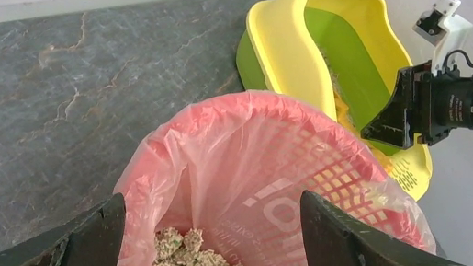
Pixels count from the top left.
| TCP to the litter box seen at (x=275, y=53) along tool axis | 33.3 centimeters. |
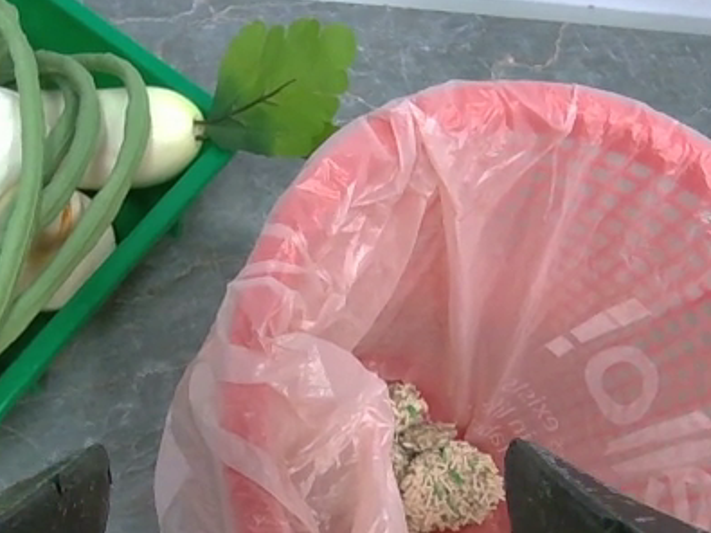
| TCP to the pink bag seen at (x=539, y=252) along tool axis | 15.5 centimeters. |
